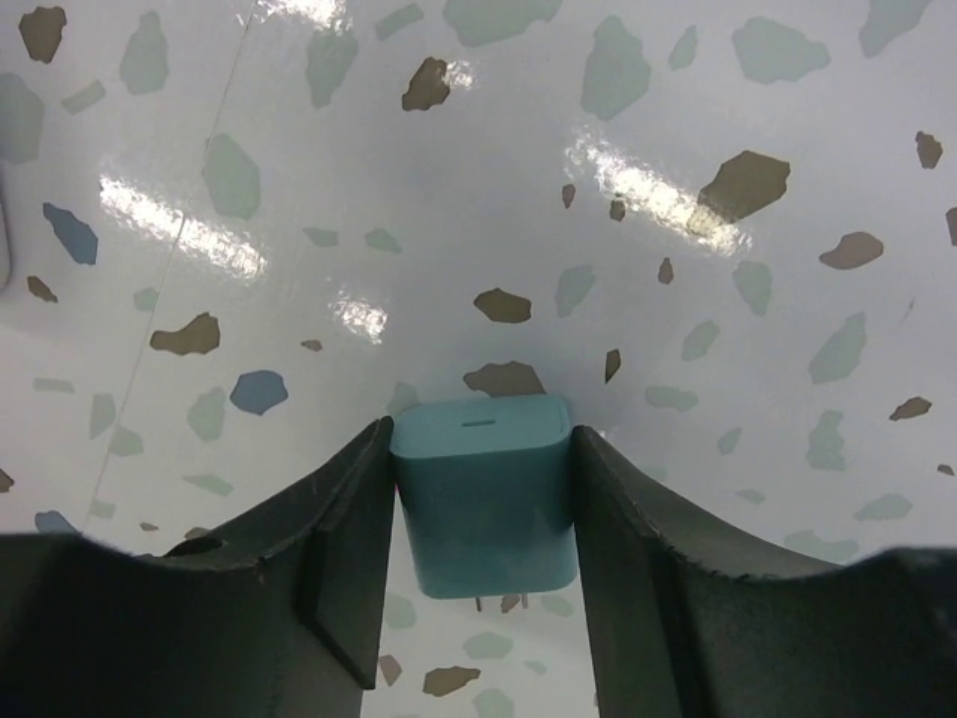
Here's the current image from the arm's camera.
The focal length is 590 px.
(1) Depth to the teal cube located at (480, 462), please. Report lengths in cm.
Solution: 12.8 centimeters
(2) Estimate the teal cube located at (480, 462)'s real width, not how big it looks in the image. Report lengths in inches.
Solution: 1.5 inches
